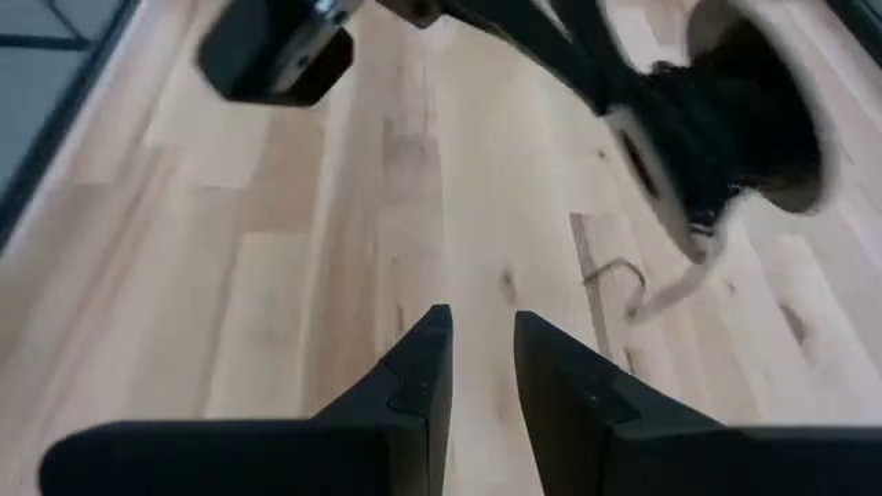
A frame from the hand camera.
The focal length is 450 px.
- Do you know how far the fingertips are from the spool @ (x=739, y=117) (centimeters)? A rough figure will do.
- 9 centimeters.
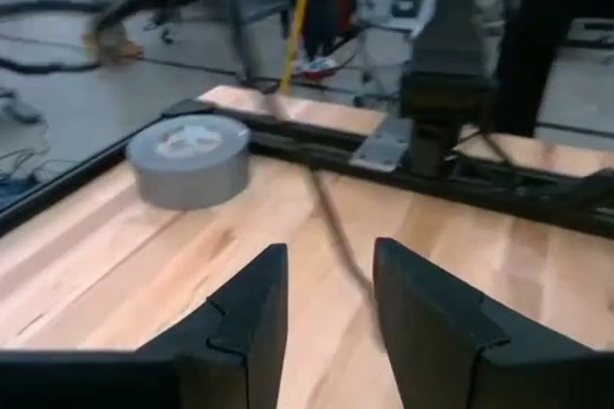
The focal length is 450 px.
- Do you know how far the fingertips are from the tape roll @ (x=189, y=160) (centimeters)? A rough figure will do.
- 39 centimeters.
